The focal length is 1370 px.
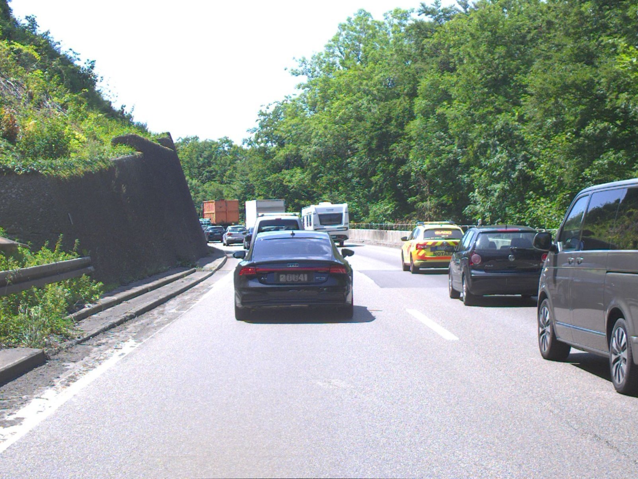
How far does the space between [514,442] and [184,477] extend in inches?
103

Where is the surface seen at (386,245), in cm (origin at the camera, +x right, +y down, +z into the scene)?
(392, 36, 7937)

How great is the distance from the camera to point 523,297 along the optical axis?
78.7ft

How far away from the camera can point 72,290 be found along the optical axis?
869 inches

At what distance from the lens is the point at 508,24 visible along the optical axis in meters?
71.7

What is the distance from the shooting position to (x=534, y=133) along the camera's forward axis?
62.1 m

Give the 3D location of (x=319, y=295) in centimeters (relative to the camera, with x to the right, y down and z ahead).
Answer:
(1, 82, 2031)

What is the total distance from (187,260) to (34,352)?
29.1 m

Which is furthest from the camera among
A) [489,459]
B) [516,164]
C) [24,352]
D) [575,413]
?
[516,164]

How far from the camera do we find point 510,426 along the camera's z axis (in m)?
10.5

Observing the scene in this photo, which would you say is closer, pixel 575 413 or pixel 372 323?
pixel 575 413

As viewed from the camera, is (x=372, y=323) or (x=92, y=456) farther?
(x=372, y=323)

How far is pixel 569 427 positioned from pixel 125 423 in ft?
11.3

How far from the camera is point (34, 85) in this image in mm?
50813

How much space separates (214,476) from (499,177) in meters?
70.8

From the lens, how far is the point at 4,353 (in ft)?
47.7

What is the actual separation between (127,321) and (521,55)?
53.4m

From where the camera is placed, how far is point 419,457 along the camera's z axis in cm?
906

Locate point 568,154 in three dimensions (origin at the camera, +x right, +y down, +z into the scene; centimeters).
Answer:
(1096, -372, 6031)

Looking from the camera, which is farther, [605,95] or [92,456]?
[605,95]

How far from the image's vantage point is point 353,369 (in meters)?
14.6

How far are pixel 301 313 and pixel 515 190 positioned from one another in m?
57.6

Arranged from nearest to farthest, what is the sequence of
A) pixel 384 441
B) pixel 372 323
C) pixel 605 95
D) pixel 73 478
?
pixel 73 478 → pixel 384 441 → pixel 372 323 → pixel 605 95
